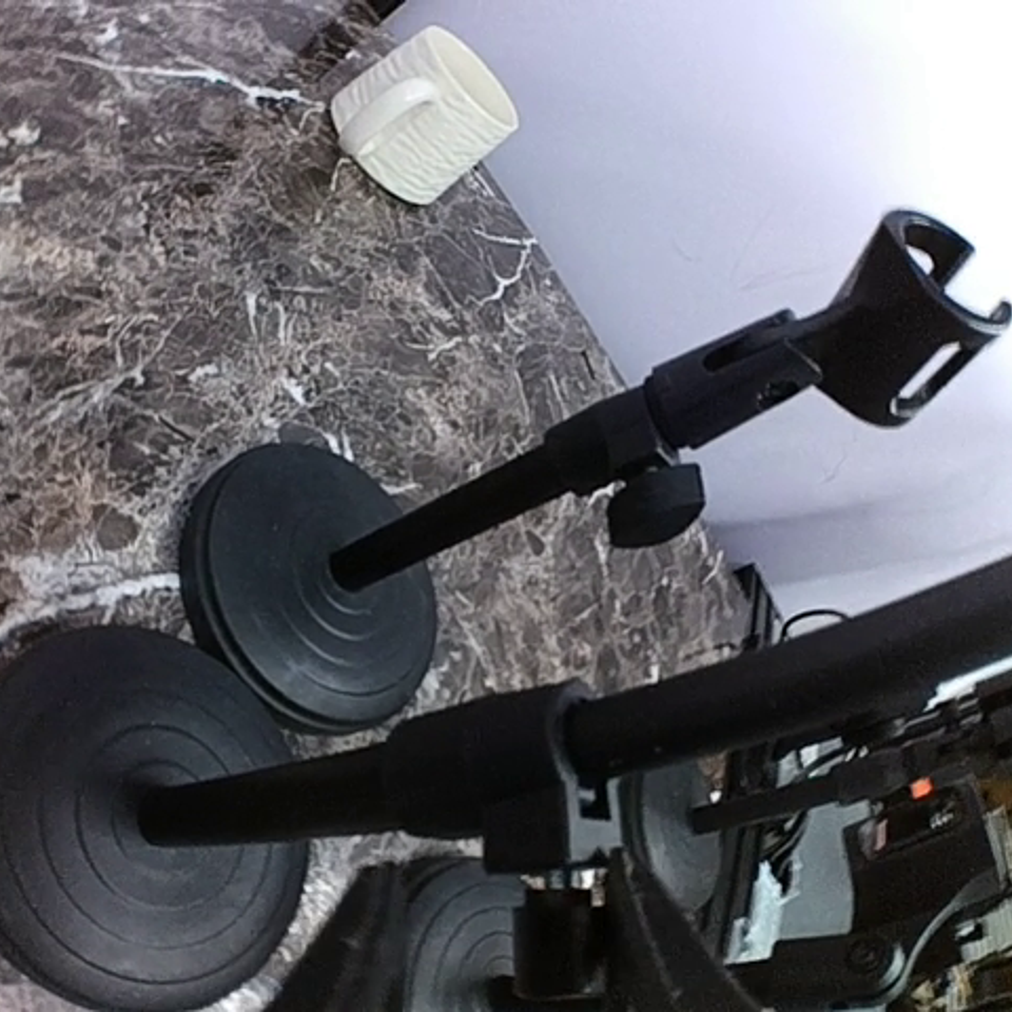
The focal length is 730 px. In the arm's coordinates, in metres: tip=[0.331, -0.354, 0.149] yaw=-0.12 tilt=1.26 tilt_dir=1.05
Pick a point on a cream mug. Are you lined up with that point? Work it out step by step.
Cream mug: pixel (426, 110)
Where the gripper would land if it went straight down: (503, 892)
Gap right in the picture ≈ 0.020 m (as if seen from straight overhead; perspective puts the point's pixel left of the landing spot)
Gap up in the picture ≈ 0.411 m
Picture right, in the arm's axes = (cos(yaw), sin(yaw)) = (cos(-0.12), sin(-0.12)) = (0.993, -0.120)
Picture up, in the arm's axes = (-sin(yaw), cos(yaw)) = (0.120, 0.993)
Move = gap right × picture right + gap up × picture up = 0.020 × (0.993, -0.120) + 0.411 × (0.120, 0.993) = (0.069, 0.406) m
New position = tip + move = (0.331, -0.354) + (0.069, 0.406) = (0.400, 0.052) m
Distance to move = √(0.069² + 0.406²) = 0.412 m
Lined up (within 0.02 m)? 0.412 ≥ 0.02, so no
